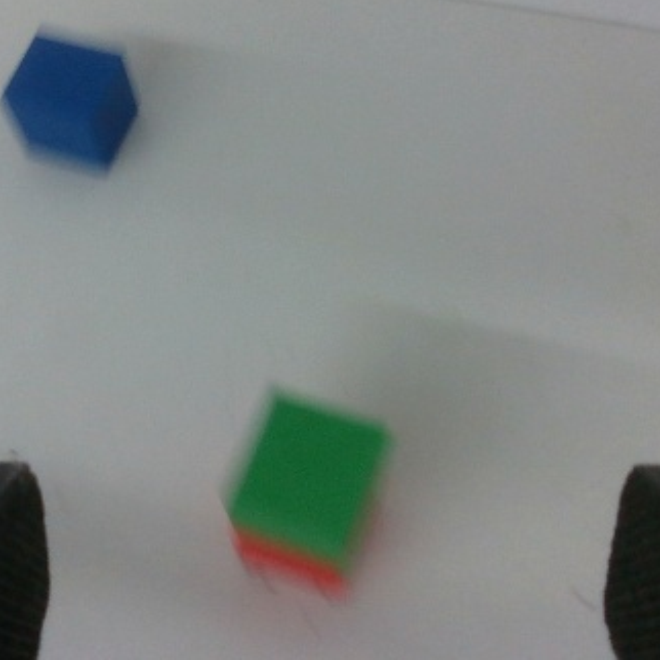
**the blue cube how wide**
0.068 m

